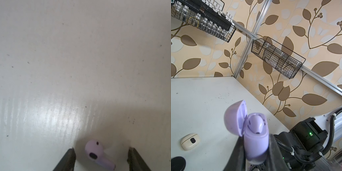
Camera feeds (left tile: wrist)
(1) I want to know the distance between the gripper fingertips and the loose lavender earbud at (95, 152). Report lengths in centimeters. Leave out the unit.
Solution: 0.4
